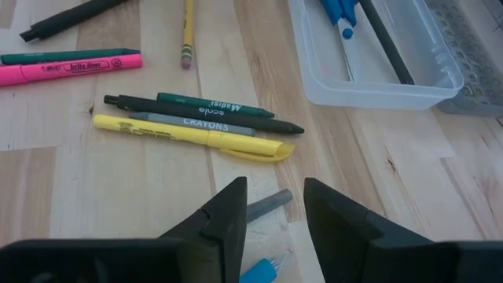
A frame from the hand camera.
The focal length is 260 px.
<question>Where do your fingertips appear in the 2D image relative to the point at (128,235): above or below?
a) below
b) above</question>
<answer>b)</answer>
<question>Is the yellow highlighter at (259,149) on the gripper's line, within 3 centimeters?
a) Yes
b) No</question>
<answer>a)</answer>
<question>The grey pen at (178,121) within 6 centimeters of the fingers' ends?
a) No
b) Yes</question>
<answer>a)</answer>
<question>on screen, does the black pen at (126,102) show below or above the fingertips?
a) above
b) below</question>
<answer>a)</answer>
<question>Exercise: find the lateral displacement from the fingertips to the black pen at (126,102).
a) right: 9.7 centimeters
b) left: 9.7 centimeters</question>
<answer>b)</answer>
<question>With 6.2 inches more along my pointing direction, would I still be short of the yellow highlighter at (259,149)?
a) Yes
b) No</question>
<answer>b)</answer>
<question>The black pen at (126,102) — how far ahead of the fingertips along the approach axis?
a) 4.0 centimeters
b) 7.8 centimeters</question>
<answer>b)</answer>
